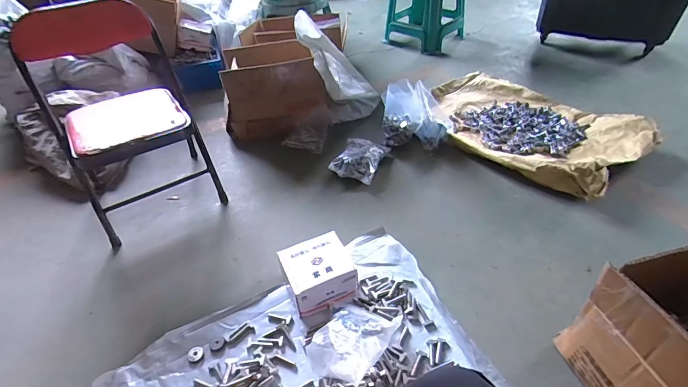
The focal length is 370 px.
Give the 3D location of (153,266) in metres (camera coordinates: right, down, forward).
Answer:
(-0.483, 0.185, 0.945)

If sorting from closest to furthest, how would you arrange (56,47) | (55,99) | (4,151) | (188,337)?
(188,337), (56,47), (55,99), (4,151)

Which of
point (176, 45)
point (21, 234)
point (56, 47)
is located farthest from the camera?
point (176, 45)

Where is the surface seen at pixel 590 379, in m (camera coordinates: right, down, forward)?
(0.427, 0.324, 0.646)

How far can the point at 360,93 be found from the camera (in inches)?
53.57

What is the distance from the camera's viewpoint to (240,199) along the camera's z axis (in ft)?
3.729

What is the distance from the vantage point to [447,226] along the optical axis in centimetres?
100.6

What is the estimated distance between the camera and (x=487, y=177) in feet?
3.843

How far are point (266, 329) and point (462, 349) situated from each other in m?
0.406

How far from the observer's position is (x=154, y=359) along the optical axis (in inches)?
29.85

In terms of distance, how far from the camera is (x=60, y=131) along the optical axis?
95.2 centimetres

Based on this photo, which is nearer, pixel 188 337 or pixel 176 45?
pixel 188 337

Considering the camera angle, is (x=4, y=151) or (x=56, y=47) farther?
(x=4, y=151)

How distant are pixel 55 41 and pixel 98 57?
66.4 centimetres

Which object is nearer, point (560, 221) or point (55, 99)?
point (560, 221)

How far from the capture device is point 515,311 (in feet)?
2.625

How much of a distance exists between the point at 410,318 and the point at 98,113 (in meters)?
0.960

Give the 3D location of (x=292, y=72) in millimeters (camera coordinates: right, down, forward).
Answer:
(-175, -413, 1277)

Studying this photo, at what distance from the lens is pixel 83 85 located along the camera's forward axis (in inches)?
58.59

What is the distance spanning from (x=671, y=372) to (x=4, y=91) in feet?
6.780

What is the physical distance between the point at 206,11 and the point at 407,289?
160.2 centimetres

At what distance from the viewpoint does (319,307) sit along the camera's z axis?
2.681 ft

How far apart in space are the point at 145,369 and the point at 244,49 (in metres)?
1.199
